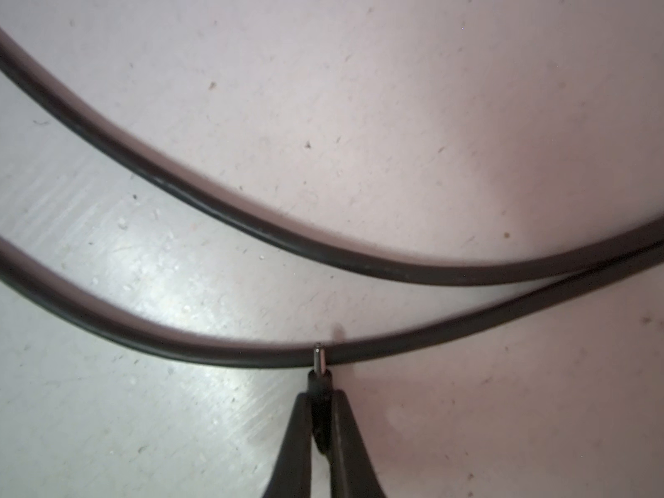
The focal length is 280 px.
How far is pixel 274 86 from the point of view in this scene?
9.0 cm

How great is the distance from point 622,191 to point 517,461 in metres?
0.091

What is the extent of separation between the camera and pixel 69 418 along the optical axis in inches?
3.81

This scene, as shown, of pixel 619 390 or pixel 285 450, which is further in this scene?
pixel 619 390

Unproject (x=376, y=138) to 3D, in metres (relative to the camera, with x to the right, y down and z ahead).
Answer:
(0.014, -0.034, 0.092)

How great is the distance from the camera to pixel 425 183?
93 millimetres

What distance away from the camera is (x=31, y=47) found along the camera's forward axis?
0.087 m

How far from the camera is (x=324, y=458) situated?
0.327 feet

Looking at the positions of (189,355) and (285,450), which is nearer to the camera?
(285,450)

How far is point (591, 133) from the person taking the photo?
0.307 feet

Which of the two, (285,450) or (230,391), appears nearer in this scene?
(285,450)

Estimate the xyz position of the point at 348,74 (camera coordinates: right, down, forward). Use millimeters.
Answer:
(5, -53, 90)

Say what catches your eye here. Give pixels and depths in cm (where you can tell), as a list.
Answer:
- black cable (151, 340)
- plug (319, 382): 9.1 cm

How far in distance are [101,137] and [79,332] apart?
0.211ft

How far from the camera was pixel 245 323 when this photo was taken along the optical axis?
0.096 meters

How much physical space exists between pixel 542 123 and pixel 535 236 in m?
0.034

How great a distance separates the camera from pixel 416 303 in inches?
3.79

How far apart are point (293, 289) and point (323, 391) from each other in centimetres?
3.3
